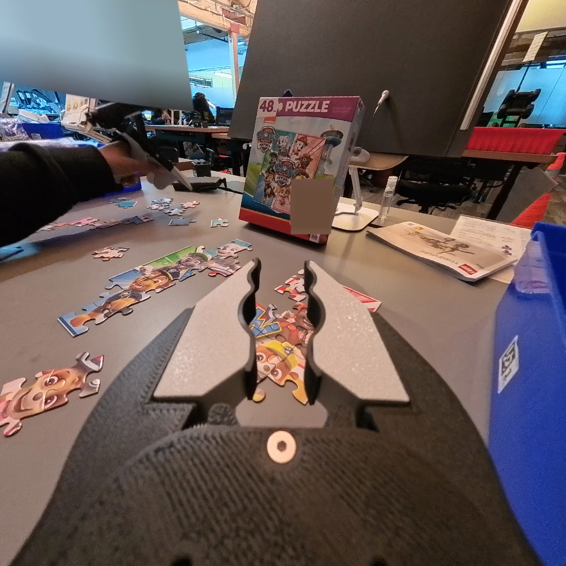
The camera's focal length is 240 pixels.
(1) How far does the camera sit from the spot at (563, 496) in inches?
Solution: ~3.1 inches
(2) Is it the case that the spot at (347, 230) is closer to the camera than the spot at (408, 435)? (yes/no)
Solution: no
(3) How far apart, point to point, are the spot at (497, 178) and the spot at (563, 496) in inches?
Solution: ~68.4 inches
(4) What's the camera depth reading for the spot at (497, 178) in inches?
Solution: ~50.7 inches
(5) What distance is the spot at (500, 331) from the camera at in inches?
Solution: ~9.2 inches
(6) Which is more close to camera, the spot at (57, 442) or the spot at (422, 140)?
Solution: the spot at (57, 442)
